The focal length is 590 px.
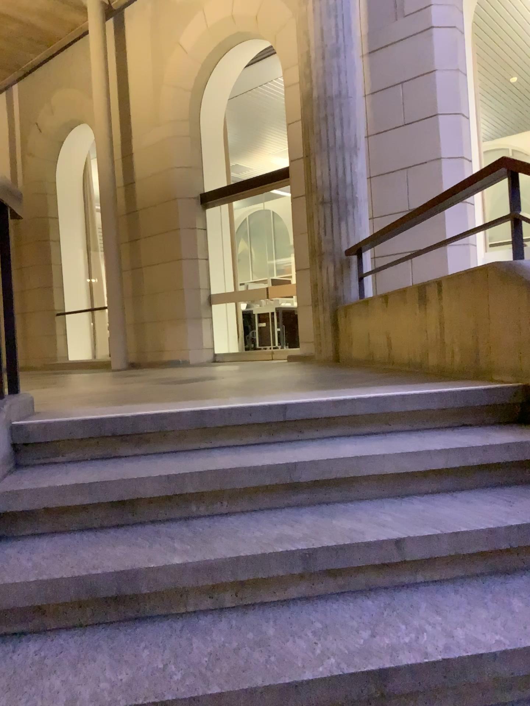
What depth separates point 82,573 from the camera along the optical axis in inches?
58.0

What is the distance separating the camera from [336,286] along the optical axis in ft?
16.1

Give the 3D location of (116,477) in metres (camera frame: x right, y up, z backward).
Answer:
(-0.46, -0.41, -1.83)

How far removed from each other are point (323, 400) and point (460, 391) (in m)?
0.55

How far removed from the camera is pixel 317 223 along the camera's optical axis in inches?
195

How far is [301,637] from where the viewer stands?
4.44 ft

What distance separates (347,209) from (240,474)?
354cm

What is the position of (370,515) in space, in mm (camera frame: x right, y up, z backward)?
(310, -499, -1722)

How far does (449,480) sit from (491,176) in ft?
5.13

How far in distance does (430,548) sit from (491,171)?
193 cm

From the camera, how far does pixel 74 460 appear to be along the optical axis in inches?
78.7

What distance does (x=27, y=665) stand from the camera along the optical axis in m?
1.31

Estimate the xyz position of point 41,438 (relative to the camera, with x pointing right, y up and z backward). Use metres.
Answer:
(-0.79, -0.33, -2.09)

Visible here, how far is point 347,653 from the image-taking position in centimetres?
128

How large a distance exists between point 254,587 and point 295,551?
0.49 feet

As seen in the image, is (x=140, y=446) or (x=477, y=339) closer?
(x=140, y=446)

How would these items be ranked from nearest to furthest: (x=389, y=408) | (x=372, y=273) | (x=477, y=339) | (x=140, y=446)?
(x=140, y=446), (x=389, y=408), (x=477, y=339), (x=372, y=273)

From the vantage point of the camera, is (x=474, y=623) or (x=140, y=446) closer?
(x=474, y=623)

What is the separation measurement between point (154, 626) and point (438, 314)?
2.17m

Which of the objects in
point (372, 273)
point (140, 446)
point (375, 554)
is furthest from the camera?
point (372, 273)

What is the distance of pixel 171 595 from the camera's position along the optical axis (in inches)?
60.8

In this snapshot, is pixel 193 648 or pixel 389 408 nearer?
pixel 193 648

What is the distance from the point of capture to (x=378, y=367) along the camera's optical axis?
3.86m
